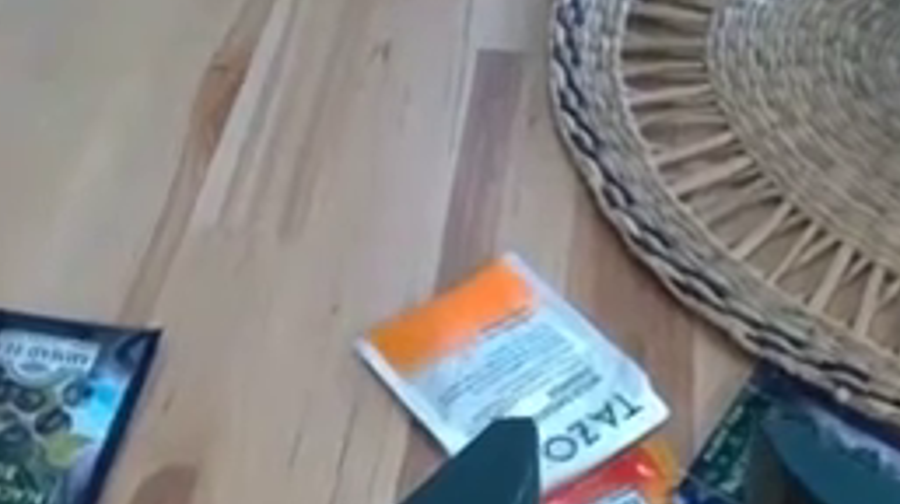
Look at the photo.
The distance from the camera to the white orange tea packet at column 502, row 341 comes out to 365 mm.
